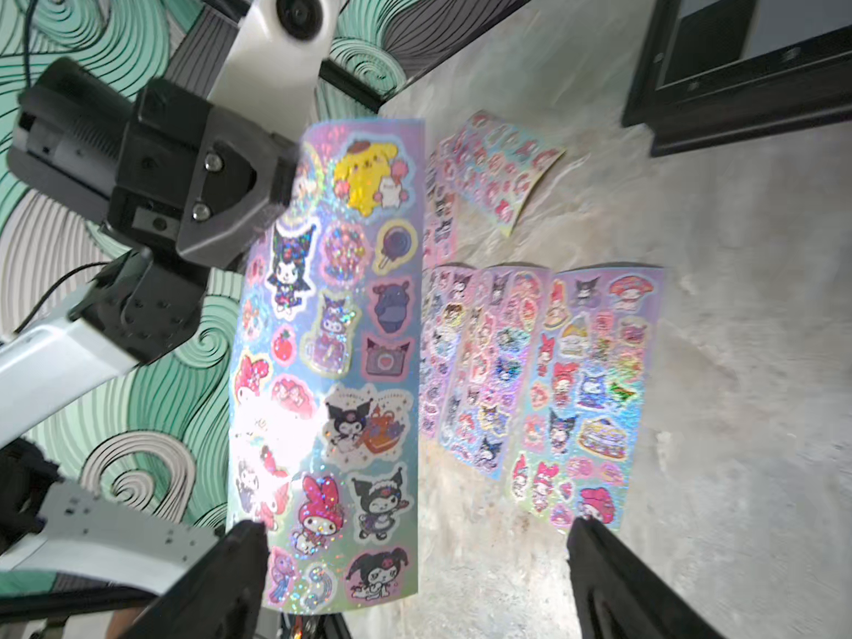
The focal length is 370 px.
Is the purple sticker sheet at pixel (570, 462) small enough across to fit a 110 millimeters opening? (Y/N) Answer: Y
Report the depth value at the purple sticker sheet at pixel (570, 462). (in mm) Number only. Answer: 252
